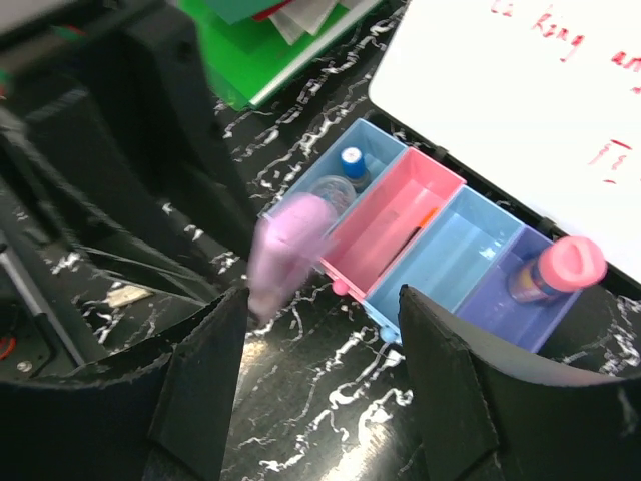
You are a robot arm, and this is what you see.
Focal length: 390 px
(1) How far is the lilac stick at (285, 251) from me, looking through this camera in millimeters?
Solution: approx. 110 mm
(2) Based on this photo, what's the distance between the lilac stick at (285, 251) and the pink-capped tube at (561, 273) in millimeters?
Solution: approx. 292 mm
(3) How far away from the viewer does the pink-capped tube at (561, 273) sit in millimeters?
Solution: approx. 318 mm
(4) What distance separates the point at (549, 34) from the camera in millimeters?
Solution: approx. 398 mm
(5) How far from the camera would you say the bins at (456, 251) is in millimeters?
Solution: approx. 464 mm
